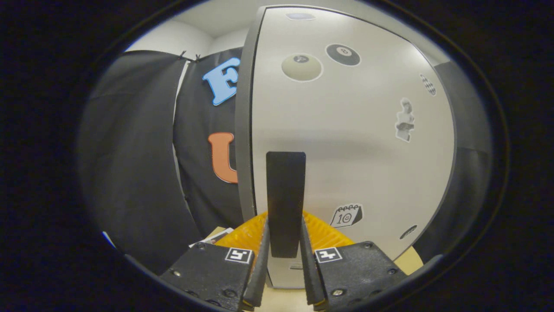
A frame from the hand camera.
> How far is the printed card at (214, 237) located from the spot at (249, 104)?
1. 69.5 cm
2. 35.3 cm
1
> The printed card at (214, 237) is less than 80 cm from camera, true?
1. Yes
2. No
1
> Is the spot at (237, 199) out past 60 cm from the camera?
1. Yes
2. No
1
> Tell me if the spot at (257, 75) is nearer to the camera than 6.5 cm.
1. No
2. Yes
1
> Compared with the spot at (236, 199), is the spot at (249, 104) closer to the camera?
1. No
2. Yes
2
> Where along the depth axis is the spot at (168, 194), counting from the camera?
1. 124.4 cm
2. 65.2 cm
2
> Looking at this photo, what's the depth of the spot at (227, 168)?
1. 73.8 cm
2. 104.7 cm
1
